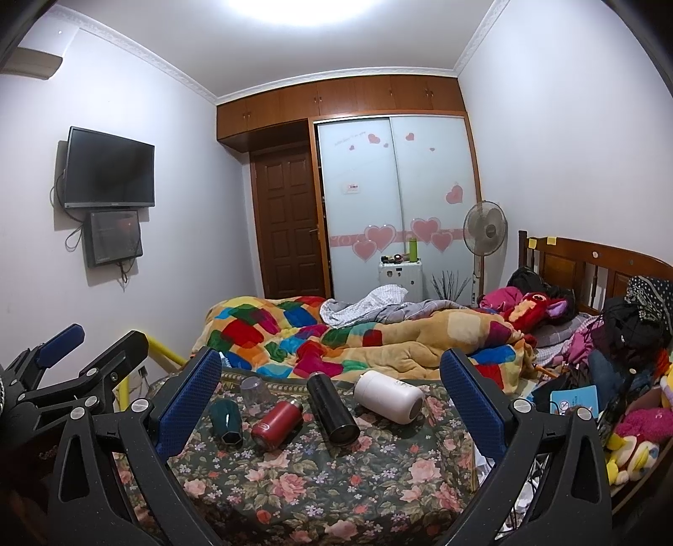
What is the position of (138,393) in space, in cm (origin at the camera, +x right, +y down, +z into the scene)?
(-115.3, 70.4, 114.9)

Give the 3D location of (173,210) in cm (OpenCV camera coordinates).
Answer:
(-117.9, -51.1, 167.6)

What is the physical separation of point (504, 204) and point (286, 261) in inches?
94.99

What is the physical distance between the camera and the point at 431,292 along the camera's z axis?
7.501 feet

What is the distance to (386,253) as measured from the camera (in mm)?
2324

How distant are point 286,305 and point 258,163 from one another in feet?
7.427

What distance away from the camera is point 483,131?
1.690 meters

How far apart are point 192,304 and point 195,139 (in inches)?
58.46

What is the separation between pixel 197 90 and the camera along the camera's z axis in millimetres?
1768

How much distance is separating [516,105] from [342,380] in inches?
75.04

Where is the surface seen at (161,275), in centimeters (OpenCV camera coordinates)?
(-115.7, -1.5, 154.2)

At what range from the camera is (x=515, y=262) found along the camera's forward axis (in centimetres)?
158.1

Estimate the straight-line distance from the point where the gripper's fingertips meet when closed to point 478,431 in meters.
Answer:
0.082

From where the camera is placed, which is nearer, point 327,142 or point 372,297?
point 372,297

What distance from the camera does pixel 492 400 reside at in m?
0.071

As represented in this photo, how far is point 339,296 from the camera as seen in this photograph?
2463 mm

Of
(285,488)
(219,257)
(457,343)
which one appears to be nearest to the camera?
(285,488)

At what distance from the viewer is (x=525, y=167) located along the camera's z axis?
1.220m

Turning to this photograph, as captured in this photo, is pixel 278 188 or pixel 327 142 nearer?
pixel 327 142

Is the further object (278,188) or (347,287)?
(278,188)

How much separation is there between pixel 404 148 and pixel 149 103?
7.134 ft

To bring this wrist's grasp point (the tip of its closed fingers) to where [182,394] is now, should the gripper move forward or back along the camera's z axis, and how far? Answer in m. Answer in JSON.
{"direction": "back", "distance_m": 0.052}

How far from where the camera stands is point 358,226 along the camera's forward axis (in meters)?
2.322

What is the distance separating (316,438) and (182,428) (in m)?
0.458

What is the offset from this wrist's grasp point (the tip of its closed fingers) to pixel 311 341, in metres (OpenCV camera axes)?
(-0.066, 0.211, 0.866)

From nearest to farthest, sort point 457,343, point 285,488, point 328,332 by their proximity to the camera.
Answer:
point 285,488
point 457,343
point 328,332

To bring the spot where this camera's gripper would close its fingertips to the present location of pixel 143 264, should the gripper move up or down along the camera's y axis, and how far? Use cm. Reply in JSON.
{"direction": "up", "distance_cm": 12.0}
